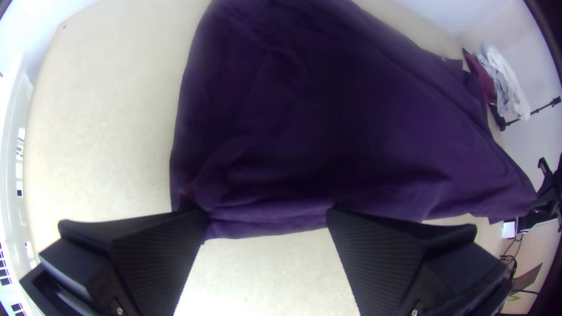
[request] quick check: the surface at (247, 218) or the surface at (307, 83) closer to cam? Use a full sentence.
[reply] Of the two, the surface at (247, 218) and the surface at (307, 83), the one nearest the camera is the surface at (247, 218).
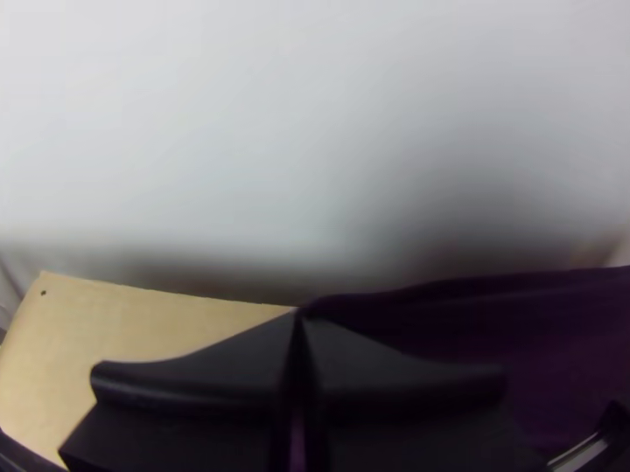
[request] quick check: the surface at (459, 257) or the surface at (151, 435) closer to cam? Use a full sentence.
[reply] Of the two, the surface at (459, 257) and the surface at (151, 435), the one nearest the camera is the surface at (151, 435).
